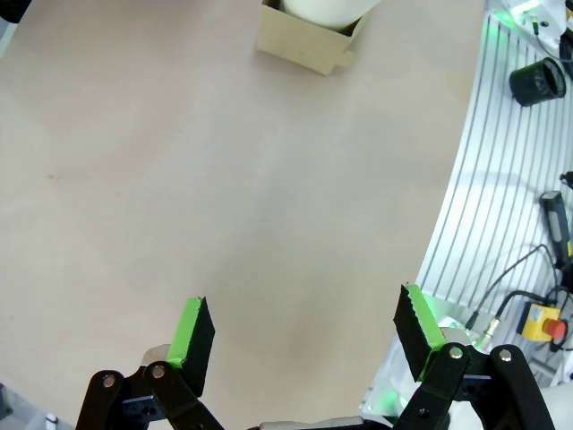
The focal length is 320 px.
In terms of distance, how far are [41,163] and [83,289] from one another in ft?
0.513

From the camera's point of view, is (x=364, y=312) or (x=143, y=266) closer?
(x=143, y=266)

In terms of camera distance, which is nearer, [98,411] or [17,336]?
[98,411]

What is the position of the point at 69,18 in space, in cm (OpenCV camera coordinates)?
(-27.8, -25.8, 29.0)

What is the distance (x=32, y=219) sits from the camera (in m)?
0.302

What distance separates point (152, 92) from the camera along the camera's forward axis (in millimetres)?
311

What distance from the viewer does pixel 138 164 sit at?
0.314 metres

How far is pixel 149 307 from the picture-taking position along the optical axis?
32.4 centimetres

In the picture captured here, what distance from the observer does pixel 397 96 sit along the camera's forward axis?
0.341m

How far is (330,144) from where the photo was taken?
33.5 centimetres

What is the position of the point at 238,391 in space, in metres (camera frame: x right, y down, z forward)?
(-0.055, 0.199, 0.340)

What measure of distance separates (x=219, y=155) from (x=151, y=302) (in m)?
0.173

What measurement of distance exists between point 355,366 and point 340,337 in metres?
0.047

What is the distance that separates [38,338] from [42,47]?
0.373 m

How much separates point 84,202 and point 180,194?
0.372 feet

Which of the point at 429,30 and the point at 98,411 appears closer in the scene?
the point at 98,411

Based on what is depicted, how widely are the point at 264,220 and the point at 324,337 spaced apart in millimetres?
147

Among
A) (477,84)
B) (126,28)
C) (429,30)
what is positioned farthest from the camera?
(477,84)

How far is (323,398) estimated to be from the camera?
1.155 ft

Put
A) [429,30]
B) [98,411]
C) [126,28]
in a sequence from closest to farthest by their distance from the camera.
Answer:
[98,411]
[126,28]
[429,30]

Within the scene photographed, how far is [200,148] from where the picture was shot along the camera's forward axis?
0.321 m

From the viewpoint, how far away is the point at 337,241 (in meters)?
0.342

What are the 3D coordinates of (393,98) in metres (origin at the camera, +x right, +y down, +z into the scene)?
(0.122, -0.139, 0.340)
